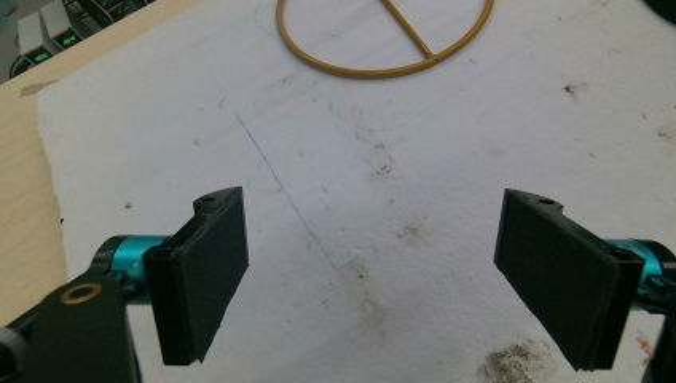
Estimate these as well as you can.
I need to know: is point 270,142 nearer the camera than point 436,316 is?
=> No
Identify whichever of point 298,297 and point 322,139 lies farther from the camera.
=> Point 322,139
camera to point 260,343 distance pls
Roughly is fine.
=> Roughly 6 inches
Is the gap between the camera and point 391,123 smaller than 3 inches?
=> No
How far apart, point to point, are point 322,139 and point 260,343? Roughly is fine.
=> Roughly 5 inches
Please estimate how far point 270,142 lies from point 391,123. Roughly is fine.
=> Roughly 3 inches
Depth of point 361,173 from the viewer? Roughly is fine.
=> Roughly 8 inches
